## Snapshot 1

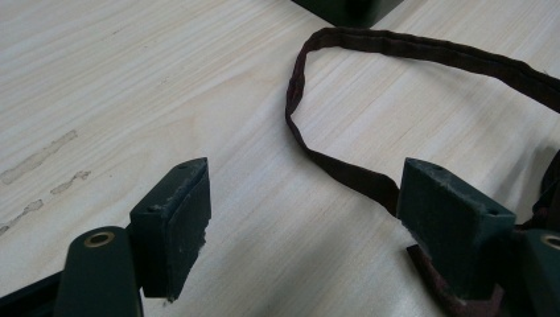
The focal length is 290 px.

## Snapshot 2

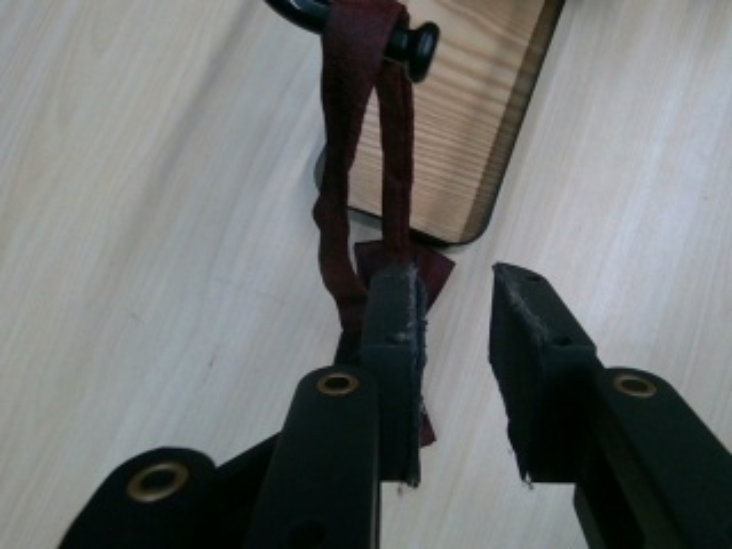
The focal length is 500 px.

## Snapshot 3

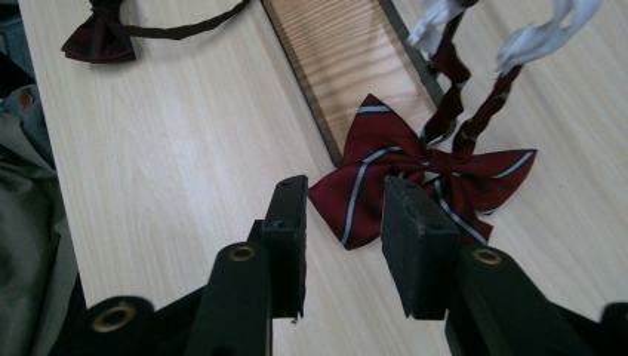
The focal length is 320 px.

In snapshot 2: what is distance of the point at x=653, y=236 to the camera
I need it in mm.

The scene depth at the point at x=653, y=236 is 287 millimeters.

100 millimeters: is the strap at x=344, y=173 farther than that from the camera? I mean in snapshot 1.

yes

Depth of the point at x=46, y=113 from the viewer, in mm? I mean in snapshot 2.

From the lens, the point at x=46, y=113 is about 319 millimeters away.

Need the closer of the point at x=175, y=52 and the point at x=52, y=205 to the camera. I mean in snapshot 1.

For the point at x=175, y=52 versus the point at x=52, y=205, closer to the camera is the point at x=52, y=205.

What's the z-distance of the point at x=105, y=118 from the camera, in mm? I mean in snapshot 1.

The camera sees the point at x=105, y=118 at a depth of 156 millimeters.

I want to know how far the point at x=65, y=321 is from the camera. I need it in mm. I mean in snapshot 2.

In camera coordinates, the point at x=65, y=321 has a depth of 301 millimeters.

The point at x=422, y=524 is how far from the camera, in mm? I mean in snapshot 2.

The estimated depth of the point at x=422, y=524 from the camera is 274 millimeters.

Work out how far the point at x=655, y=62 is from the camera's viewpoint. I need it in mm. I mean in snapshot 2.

The depth of the point at x=655, y=62 is 302 millimeters.

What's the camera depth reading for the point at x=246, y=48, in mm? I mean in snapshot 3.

The estimated depth of the point at x=246, y=48 from the camera is 296 millimeters.

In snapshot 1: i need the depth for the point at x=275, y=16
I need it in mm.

The camera is separated from the point at x=275, y=16 by 198 millimeters.

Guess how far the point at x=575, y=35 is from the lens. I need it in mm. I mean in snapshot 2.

The camera's distance to the point at x=575, y=35 comes out to 307 millimeters.

